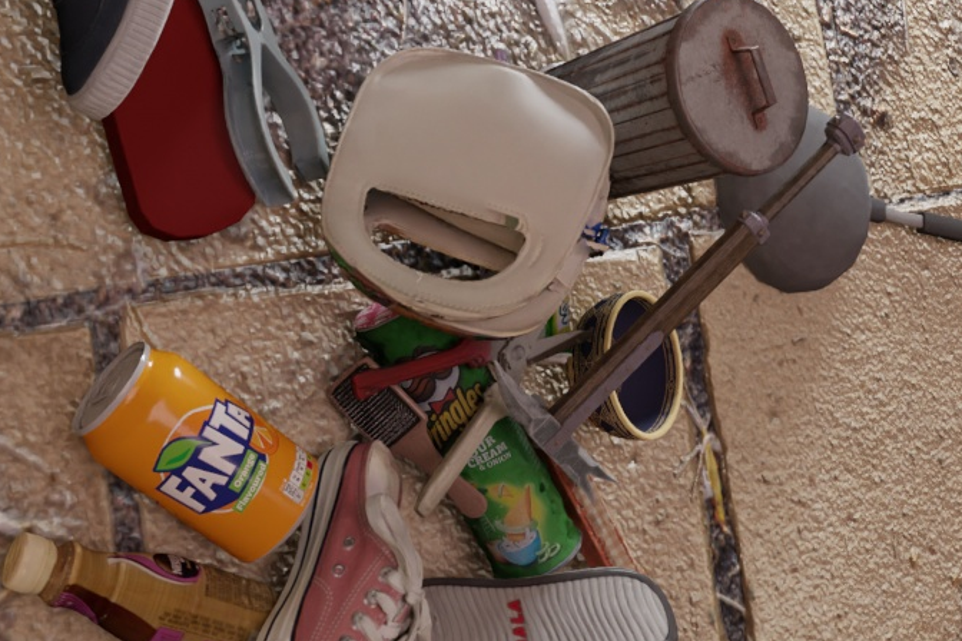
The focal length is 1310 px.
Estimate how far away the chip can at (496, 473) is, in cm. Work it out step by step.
Edge pixels: (379, 305), (538, 575)
Real size parallel to the image plane ≈ 22.2 cm
Size in the image = √((538 − 379)² + (575 − 305)²) = 313 px
Distance from the camera = focal length × real size / size in the image = 1310 × 22.2 / 313 = 92.9 cm
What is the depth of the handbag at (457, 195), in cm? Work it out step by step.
Edge pixels: (322, 193), (608, 193)
Real size parallel to the image plane ≈ 19.5 cm
Size in the image = 608 − 322 = 286 px
Distance from the camera = focal length × real size / size in the image = 1310 × 19.5 / 286 = 89.3 cm
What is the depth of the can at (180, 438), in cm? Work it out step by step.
Edge pixels: (96, 379), (298, 523)
Real size parallel to the image plane ≈ 15.4 cm
Size in the image = √((298 − 96)² + (523 − 379)²) = 248 px
Distance from the camera = focal length × real size / size in the image = 1310 × 15.4 / 248 = 81.3 cm
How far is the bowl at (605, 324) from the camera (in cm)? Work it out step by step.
Edge pixels: (629, 291), (629, 439)
Real size parallel to the image plane ≈ 11.4 cm
Size in the image = 439 − 291 = 148 px
Distance from the camera = focal length × real size / size in the image = 1310 × 11.4 / 148 = 100.9 cm
